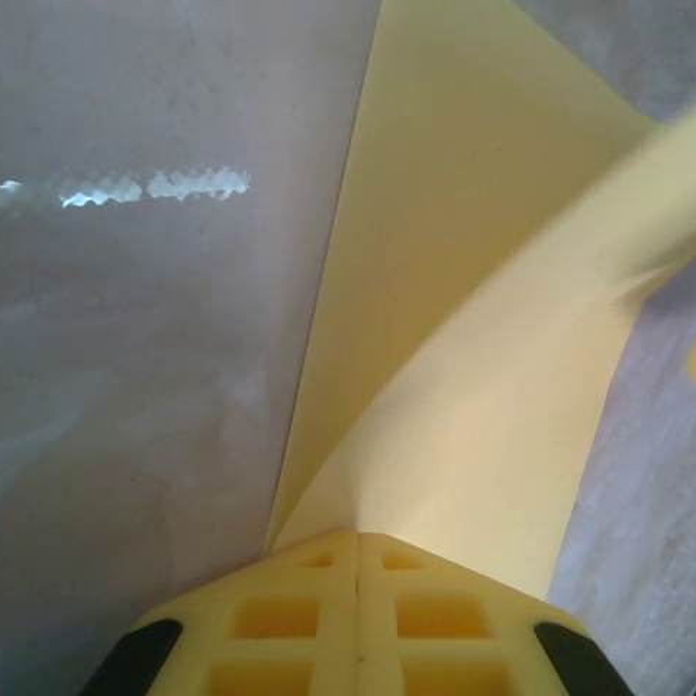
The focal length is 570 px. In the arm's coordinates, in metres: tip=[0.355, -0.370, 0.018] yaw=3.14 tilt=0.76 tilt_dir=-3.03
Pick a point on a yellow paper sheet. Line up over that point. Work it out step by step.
Yellow paper sheet: pixel (512, 210)
Where the gripper would land: (350, 555)
Offset right in the image: about 0.035 m
Offset up in the image: about 0.053 m
Image right, in the arm's axes = (cos(yaw), sin(yaw)) = (cos(3.14), sin(3.14)) = (-1.000, 0.002)
Image up, in the arm's axes = (-sin(yaw), cos(yaw)) = (-0.002, -1.000)
Move = offset right * image right + offset up * image up = 0.035 * (-1.000, 0.002) + 0.053 * (-0.002, -1.000) = (-0.035, -0.053) m
Goal = tip + move = (0.355, -0.370) + (-0.035, -0.053) = (0.320, -0.423) m
Length of the move = sqrt((-0.035)^2 + (-0.053)^2) = 0.064 m
Lined up before the move (within 0.02 m)? 0.064 >= 0.02, so no
